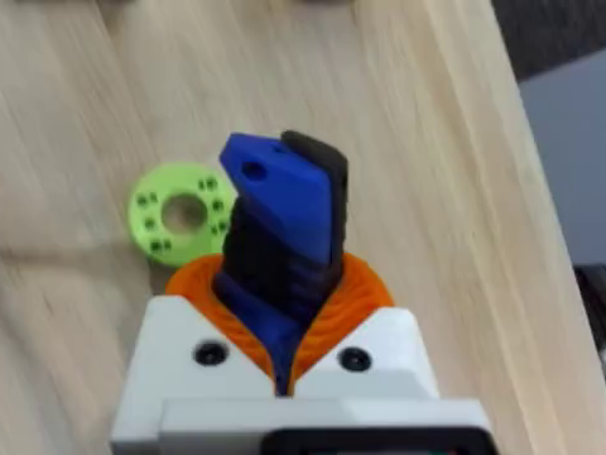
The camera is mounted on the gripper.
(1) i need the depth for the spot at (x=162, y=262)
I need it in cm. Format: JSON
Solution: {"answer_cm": 39.1}
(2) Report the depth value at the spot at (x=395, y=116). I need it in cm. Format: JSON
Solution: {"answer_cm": 49.0}
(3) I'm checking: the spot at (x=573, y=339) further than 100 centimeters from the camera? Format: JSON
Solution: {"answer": false}
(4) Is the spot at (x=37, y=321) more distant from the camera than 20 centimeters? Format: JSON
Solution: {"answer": true}
